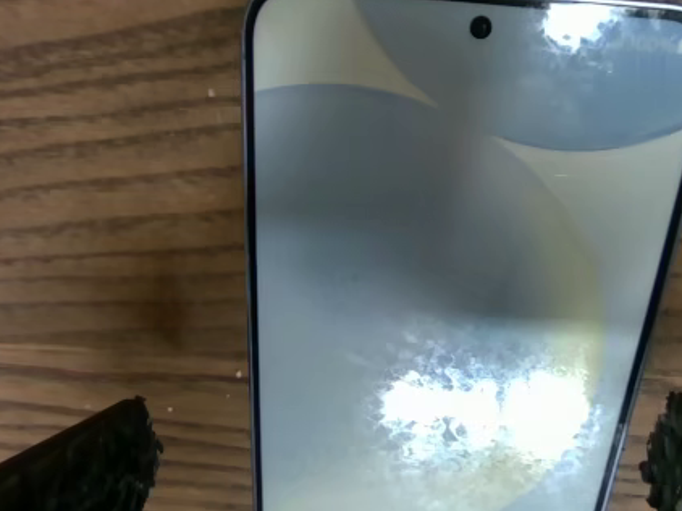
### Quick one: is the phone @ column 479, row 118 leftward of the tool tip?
no

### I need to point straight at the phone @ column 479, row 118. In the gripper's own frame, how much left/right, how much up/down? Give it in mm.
right by 12 mm and up by 53 mm

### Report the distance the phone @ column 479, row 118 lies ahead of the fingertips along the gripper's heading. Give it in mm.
17 mm

